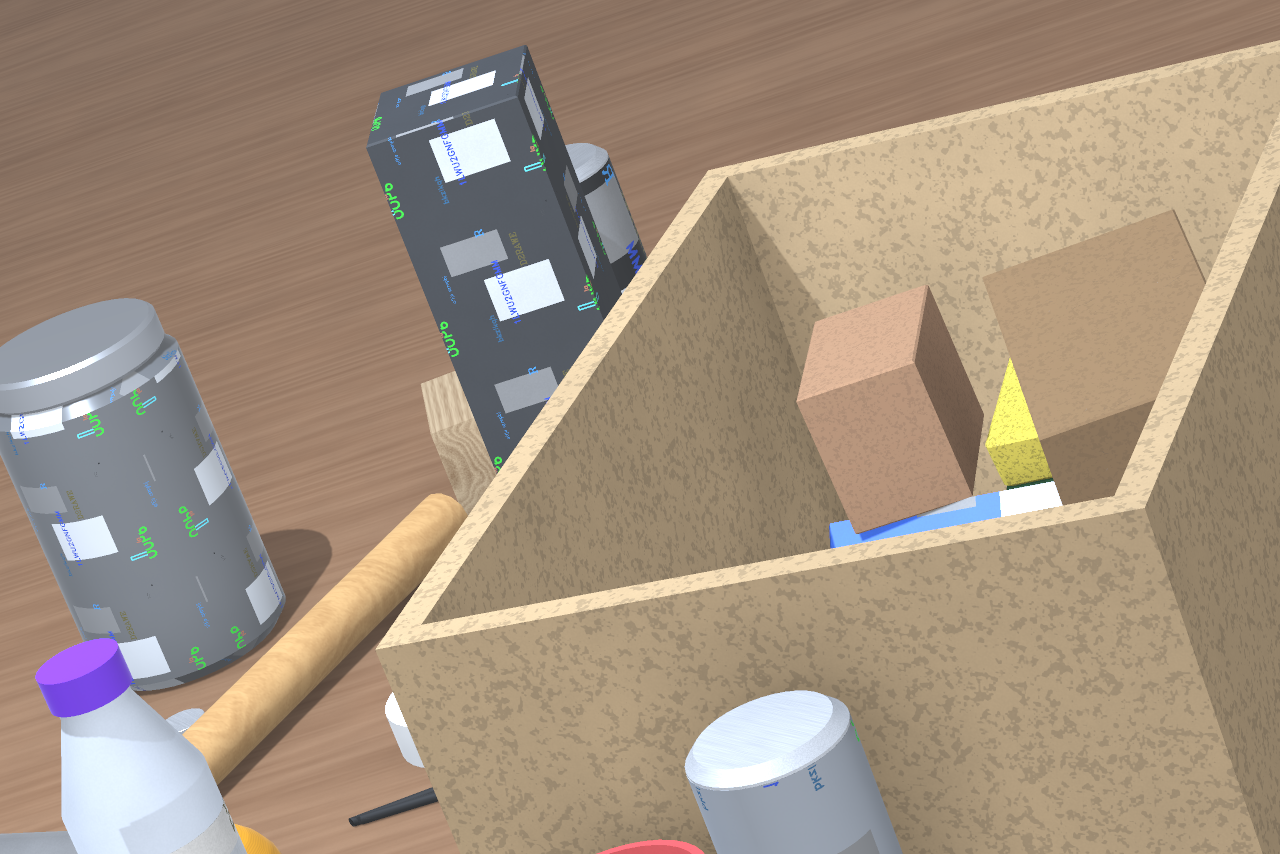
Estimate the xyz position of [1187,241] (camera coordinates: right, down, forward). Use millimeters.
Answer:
(199, -67, 1579)

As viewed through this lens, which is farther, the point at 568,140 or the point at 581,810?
the point at 568,140

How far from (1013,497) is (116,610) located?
0.447m

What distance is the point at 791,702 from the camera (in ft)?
4.358

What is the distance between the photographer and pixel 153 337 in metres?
1.847

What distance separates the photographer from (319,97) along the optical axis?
265.2 cm

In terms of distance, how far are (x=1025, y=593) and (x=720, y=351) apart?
1.202 ft

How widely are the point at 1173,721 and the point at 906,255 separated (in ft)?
1.339

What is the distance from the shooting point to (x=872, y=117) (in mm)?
2247

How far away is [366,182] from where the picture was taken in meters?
2.456

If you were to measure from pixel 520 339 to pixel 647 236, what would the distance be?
418mm

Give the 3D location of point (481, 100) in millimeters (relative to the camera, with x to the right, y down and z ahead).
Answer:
(-64, -132, 1761)

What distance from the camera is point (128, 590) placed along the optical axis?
1855 mm

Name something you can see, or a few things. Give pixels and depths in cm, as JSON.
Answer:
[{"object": "bottle", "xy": [128, 764], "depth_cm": 146.8}, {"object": "box", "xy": [1097, 343], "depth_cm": 154.3}]

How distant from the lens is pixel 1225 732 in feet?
4.296

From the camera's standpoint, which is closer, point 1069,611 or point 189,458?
point 1069,611

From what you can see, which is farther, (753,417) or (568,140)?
(568,140)

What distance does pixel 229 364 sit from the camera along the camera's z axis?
2.248 m
